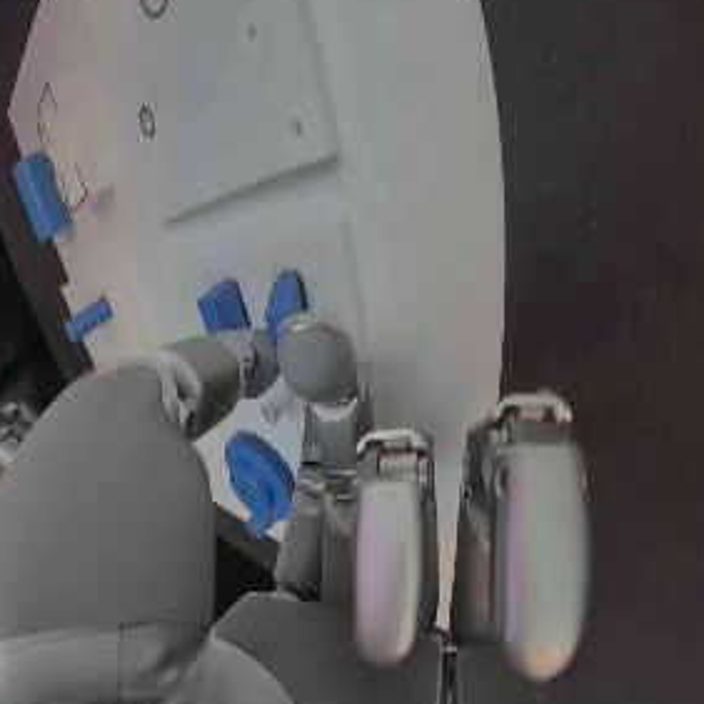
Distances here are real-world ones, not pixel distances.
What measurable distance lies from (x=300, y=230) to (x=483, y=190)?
0.212ft

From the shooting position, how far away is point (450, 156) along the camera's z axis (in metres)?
0.10

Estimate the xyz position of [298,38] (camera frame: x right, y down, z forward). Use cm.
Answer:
(-1.2, -8.1, 9.4)

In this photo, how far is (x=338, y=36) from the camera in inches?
3.74

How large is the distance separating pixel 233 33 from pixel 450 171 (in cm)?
8.3

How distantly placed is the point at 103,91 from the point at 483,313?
20.9 cm

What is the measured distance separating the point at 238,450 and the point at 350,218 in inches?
5.58

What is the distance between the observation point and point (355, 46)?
0.311 ft

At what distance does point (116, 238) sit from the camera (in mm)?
199

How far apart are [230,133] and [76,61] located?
14.1cm

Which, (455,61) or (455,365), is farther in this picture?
(455,365)

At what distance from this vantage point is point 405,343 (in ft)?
0.44

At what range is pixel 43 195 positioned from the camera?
0.19 meters

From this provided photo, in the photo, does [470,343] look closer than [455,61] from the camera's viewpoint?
No

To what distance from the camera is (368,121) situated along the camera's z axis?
10.5 centimetres

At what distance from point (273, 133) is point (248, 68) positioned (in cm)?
2.2

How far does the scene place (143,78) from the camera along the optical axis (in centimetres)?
12.4

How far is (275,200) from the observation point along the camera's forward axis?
0.434 feet

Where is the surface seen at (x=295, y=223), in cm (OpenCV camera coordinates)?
(-2.0, -4.0, 12.7)

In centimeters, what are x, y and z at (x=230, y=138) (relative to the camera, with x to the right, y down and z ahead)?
(-4.3, -6.8, 11.9)

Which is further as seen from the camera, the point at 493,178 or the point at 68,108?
the point at 68,108
